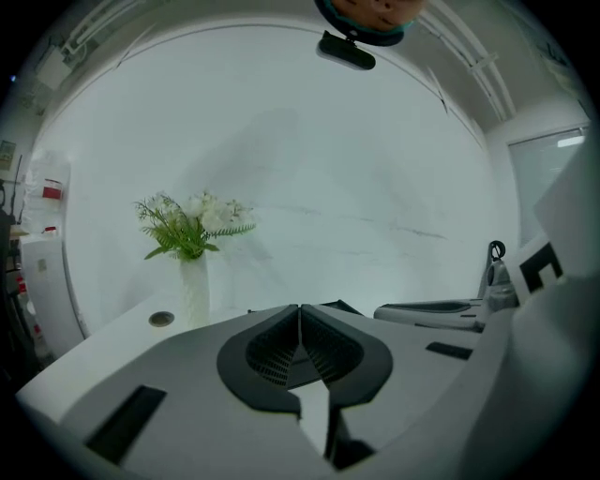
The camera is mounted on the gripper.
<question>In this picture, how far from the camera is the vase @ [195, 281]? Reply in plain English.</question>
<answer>The z-distance from the camera to the vase @ [195, 281] is 231 mm.</answer>
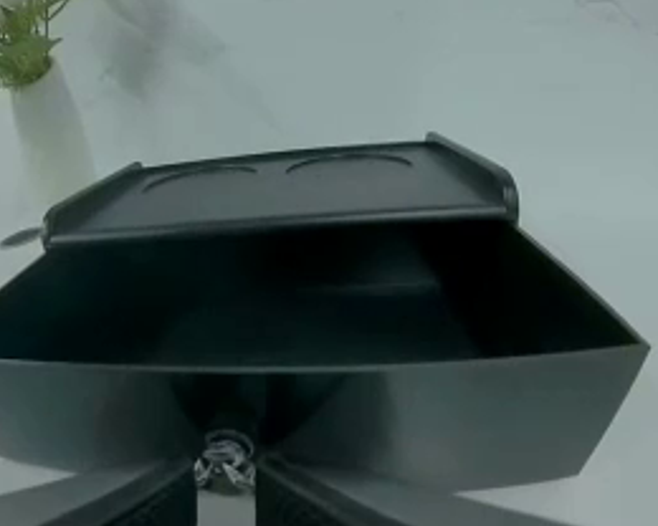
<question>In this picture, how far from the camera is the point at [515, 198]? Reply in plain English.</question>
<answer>The z-distance from the camera to the point at [515, 198] is 163 mm.</answer>
